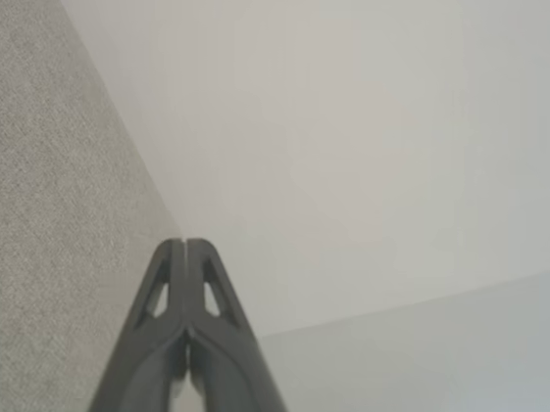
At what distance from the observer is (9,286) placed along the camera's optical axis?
0.205 meters

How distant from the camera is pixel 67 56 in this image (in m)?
0.338

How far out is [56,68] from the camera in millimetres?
315

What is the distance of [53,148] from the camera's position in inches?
10.87

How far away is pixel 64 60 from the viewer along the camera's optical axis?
0.332 meters

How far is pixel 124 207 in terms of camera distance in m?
0.350

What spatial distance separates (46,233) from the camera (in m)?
0.242

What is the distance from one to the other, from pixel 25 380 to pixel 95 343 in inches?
2.24

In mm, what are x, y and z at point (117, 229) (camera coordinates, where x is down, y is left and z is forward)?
(17, 109, 325)

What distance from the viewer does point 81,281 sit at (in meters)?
0.260

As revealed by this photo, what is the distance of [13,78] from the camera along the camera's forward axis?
10.08 inches

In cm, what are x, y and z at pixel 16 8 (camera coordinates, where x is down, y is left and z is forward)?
(-13.0, 16.8, 28.5)

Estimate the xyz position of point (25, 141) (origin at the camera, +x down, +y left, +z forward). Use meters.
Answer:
(-0.035, 0.138, 0.248)

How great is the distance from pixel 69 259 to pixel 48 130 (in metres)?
0.083
